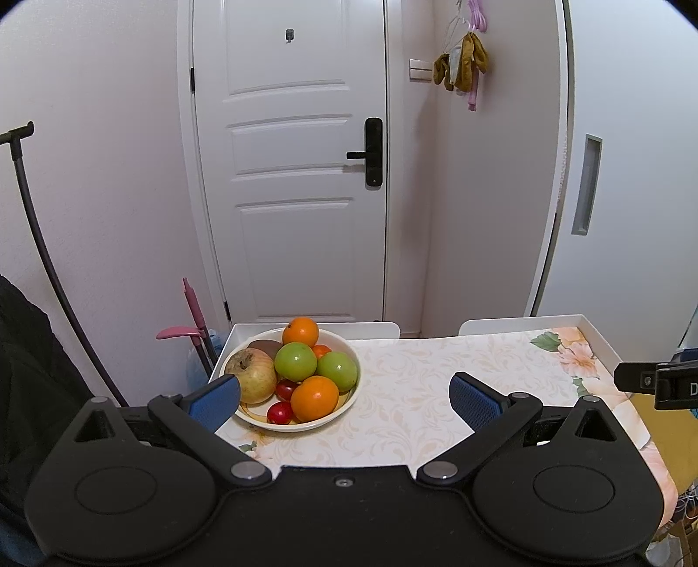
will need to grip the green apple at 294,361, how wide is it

About 2.0 in.

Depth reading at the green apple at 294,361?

About 15.5 in.

